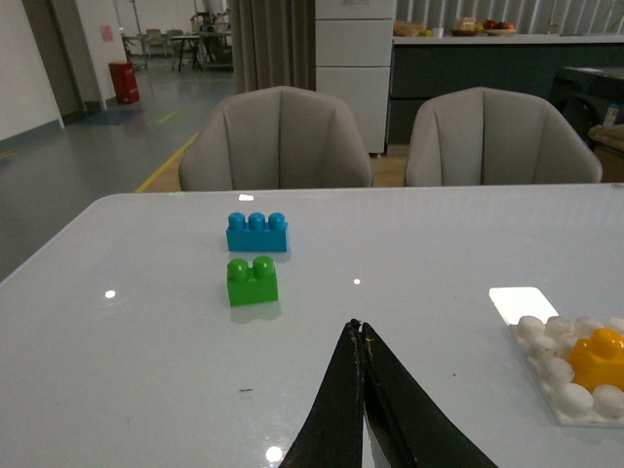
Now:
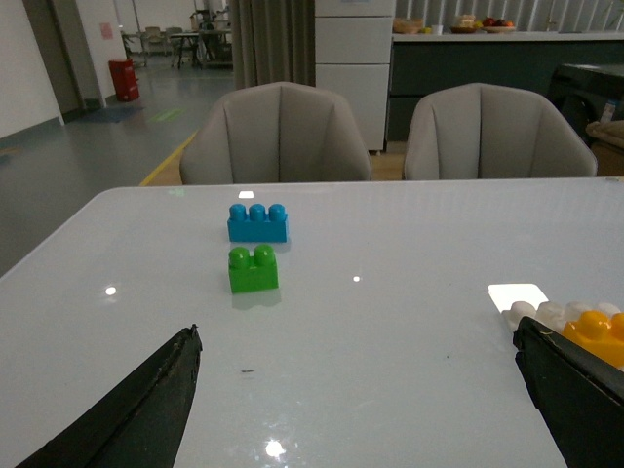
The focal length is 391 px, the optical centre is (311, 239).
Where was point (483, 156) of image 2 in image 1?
[485, 161]
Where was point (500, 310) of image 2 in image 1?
[507, 324]
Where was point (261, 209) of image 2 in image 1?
[261, 218]
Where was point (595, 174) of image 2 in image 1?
[600, 179]
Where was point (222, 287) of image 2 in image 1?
[221, 299]
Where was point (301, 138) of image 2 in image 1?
[302, 143]
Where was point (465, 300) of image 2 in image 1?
[470, 313]
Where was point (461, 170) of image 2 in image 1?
[464, 175]
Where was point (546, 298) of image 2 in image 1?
[555, 312]
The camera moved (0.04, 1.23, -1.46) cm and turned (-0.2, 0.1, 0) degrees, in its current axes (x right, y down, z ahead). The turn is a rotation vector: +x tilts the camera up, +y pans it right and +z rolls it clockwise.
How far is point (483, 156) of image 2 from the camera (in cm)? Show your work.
Same point in image 1: (485, 161)
Lens distortion: small
Without the rotation = (485, 161) rotated by (0.2, -0.1, 0) degrees = (484, 160)
Shift in y = 160 - 156 = 4 px, too small to triangulate
Depth ≈ 105.7 cm
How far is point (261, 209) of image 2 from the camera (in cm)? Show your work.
Same point in image 1: (261, 218)
Lens distortion: small
Without the rotation = (261, 218) rotated by (0.2, -0.1, 0) degrees = (260, 217)
Shift in y = 217 - 209 = 8 px, too small to triangulate
Depth ≈ 61.9 cm
